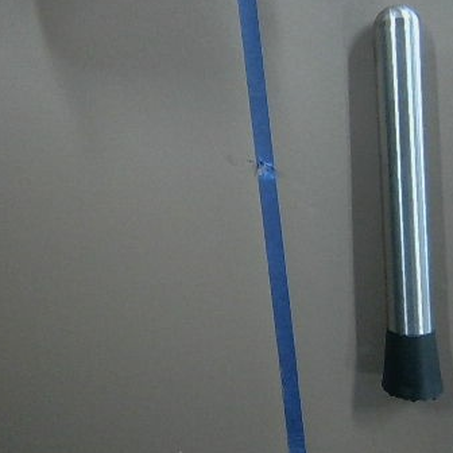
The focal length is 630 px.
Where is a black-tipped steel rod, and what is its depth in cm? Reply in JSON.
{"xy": [403, 194], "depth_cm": 33.3}
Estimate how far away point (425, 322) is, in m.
0.34
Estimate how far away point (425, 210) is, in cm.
33.4
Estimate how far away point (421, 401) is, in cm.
33.7
